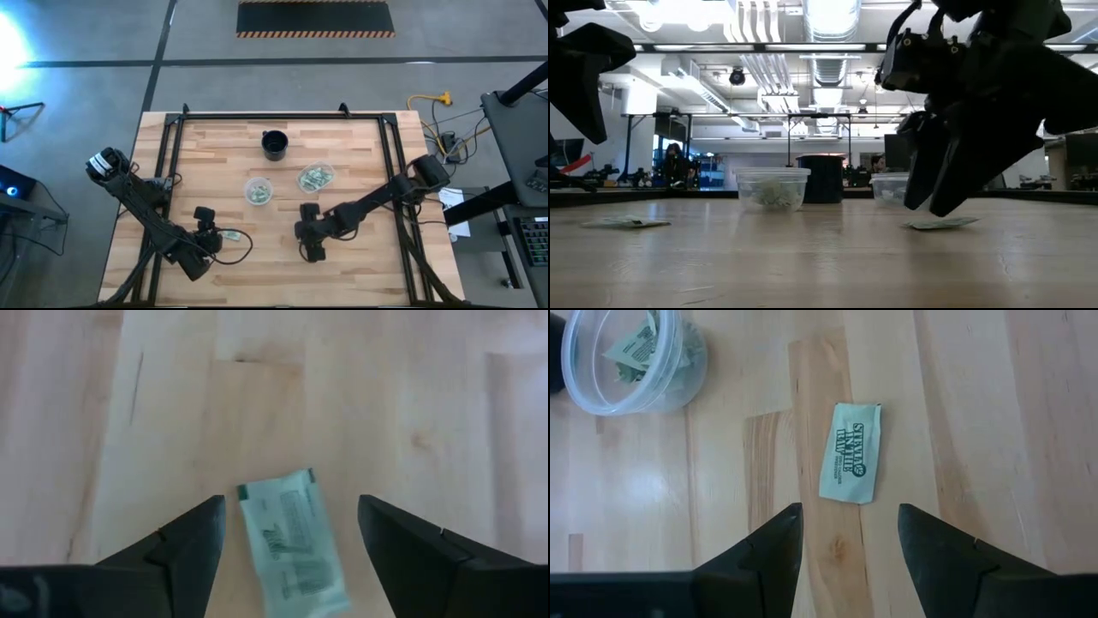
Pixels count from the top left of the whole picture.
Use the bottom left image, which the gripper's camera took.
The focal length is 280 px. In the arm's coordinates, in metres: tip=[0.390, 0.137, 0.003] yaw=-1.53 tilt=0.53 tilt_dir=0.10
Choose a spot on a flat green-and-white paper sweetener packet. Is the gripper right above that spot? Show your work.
Flat green-and-white paper sweetener packet: pixel (291, 541)
Where the gripper would land: (297, 510)
Offset right in the picture ≈ -0.003 m
Offset up in the picture ≈ -0.013 m
Picture right, in the arm's axes = (cos(yaw), sin(yaw)) = (cos(-1.53), sin(-1.53)) = (0.041, -0.999)
Picture up, in the arm's axes = (-sin(yaw), cos(yaw)) = (0.999, 0.041)
Move = offset right * picture right + offset up * picture up = -0.003 * (0.041, -0.999) + (-0.013) * (0.999, 0.041) = (-0.013, 0.002) m
Target = tip + move = (0.390, 0.137) + (-0.013, 0.002) = (0.377, 0.139) m
Distance to move = sqrt((-0.013)^2 + 0.002^2) = 0.013 m
Lined up (within 0.02 m)? 0.013 < 0.02, so yes
